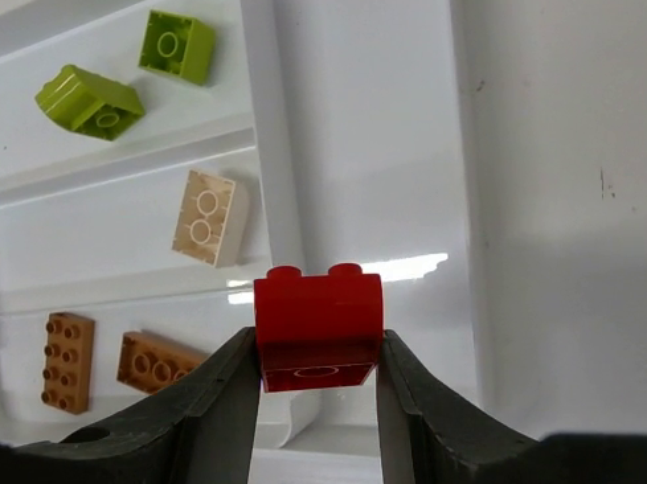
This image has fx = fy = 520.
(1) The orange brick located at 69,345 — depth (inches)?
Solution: around 13.3 inches
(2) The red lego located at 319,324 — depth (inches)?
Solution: around 4.9 inches
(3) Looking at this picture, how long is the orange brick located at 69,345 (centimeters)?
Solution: around 6.6 centimeters
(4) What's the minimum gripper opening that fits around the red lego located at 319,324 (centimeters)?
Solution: around 3.0 centimeters
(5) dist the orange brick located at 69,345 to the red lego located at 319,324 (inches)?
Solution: around 10.9 inches
